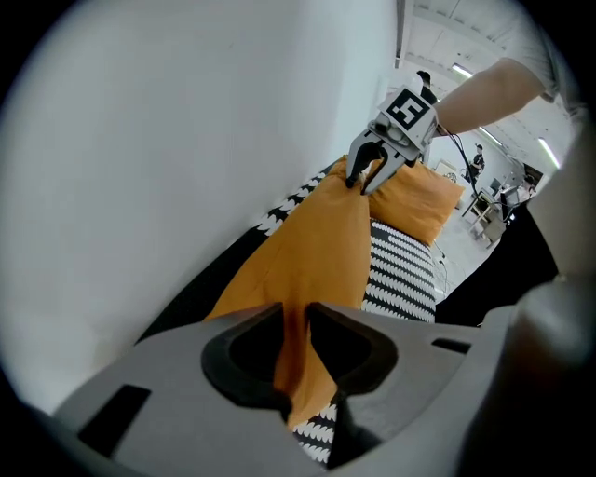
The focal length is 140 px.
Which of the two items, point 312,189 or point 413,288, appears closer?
point 312,189

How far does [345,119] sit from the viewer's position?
1.440 ft

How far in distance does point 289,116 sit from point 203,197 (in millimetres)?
195

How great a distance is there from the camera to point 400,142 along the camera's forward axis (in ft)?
0.582

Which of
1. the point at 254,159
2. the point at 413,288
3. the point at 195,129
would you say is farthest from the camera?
the point at 413,288

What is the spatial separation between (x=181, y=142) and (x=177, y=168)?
25mm

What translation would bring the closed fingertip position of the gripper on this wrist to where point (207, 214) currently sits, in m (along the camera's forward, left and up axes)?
(0.046, 0.116, 0.078)

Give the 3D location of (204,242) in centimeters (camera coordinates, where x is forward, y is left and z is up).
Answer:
(16.7, 11.9, -1.0)

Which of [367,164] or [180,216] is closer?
[180,216]

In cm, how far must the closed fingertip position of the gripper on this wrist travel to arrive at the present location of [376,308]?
43.6

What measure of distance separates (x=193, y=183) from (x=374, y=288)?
0.569 metres

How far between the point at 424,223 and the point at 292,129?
79.1 cm

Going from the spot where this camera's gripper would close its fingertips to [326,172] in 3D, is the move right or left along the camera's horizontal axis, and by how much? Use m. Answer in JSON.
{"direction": "right", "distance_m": 0.097}

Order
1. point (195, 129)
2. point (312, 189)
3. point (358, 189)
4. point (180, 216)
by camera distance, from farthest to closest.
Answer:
point (312, 189)
point (358, 189)
point (180, 216)
point (195, 129)

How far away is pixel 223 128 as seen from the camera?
12.3 centimetres

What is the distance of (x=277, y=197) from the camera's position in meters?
0.284

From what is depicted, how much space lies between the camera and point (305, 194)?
0.333m

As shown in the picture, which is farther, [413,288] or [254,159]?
[413,288]

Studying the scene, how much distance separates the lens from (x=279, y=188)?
0.911 ft

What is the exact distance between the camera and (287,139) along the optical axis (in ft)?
0.743

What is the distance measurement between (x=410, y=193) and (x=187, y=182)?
0.850 m

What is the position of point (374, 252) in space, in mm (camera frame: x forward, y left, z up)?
(567, -352, -76)

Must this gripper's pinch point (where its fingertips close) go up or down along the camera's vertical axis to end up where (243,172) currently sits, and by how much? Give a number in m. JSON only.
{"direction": "up", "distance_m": 0.140}

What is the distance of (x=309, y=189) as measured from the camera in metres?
0.350

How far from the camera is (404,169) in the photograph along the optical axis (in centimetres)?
56.5

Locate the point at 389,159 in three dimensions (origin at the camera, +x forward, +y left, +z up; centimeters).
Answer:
(20.5, -16.9, 13.4)

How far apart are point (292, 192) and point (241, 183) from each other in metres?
0.163
